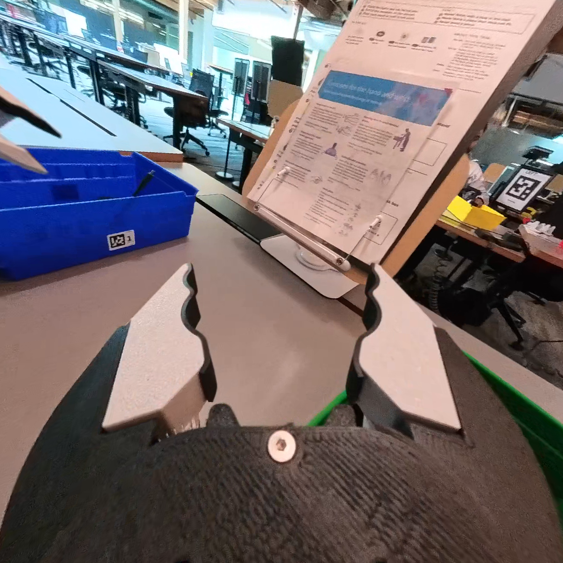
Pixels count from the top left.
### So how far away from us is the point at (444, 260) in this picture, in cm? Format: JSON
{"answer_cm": 290.2}

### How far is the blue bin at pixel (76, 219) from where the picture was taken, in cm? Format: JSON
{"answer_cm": 31.3}

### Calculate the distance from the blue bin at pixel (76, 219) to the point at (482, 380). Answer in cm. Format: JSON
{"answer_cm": 42.6}

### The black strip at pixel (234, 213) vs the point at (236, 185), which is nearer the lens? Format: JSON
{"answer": "black strip at pixel (234, 213)"}

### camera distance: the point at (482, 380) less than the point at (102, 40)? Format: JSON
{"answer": true}

